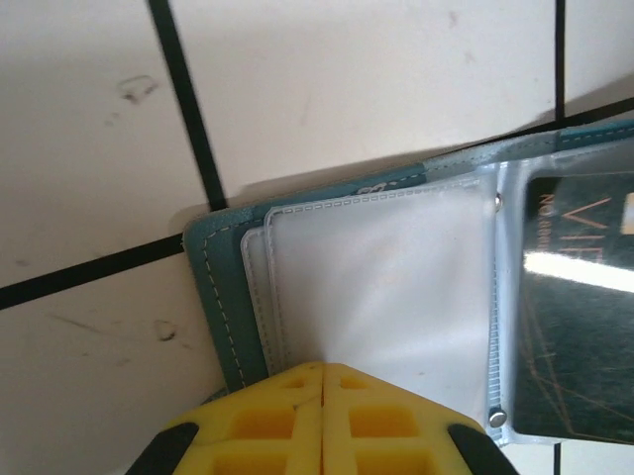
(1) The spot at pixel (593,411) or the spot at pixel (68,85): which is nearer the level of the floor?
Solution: spot at pixel (68,85)
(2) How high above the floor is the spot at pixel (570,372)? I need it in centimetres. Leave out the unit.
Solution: 1.8
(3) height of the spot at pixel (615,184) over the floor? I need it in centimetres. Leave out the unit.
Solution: 1.9
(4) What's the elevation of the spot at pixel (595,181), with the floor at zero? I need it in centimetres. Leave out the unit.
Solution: 1.7
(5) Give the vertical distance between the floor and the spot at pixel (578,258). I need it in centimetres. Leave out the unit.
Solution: 1.7
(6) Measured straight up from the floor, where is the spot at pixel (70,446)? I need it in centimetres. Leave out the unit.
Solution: 0.0
